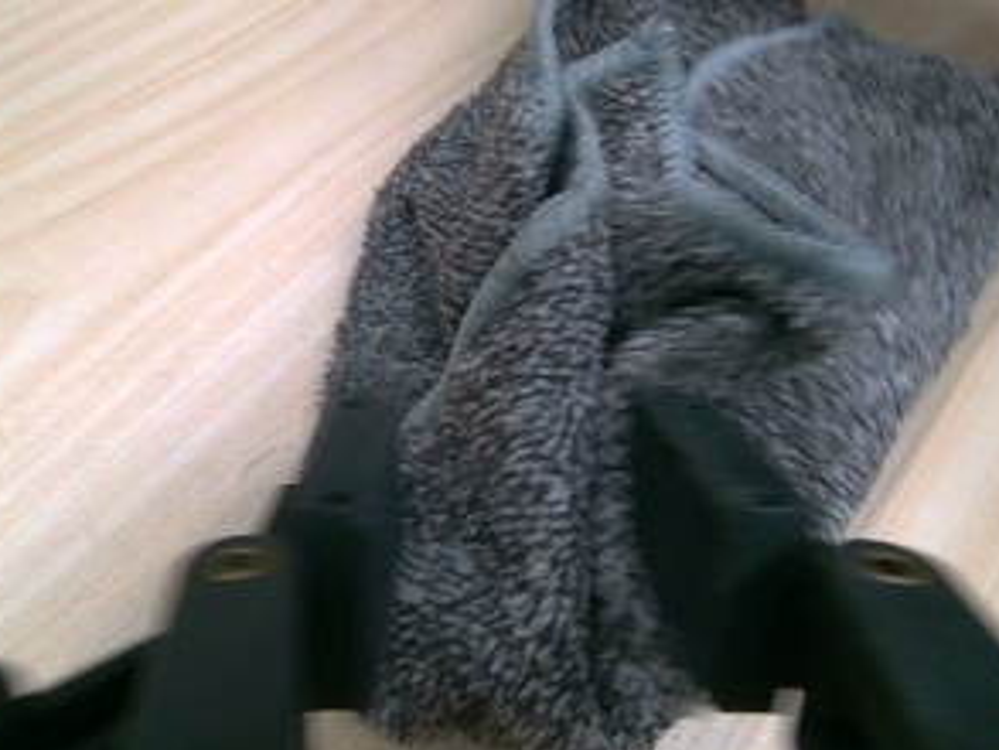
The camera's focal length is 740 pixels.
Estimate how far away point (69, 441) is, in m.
0.14
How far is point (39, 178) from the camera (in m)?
0.17
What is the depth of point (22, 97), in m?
0.17
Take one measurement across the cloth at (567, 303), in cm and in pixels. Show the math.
Physical size ~ 11.9 cm
Endpoints: (389, 178), (855, 506)
Apparent size = sqrt((855 - 389)**2 + (506 - 178)**2) = 570 px
